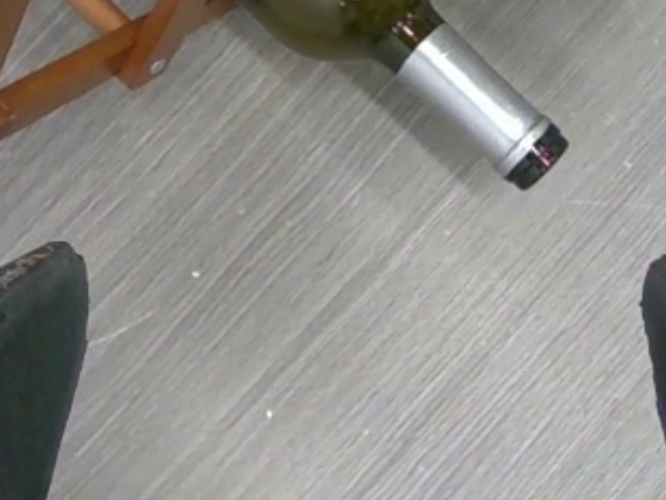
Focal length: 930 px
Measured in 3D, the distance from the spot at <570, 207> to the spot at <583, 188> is 1 centimetre.
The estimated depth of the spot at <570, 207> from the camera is 44 centimetres.
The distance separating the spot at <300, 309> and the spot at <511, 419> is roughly 11 centimetres.
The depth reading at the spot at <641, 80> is 43 centimetres.
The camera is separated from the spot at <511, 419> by 44 centimetres.
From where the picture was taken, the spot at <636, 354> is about 43 centimetres away.
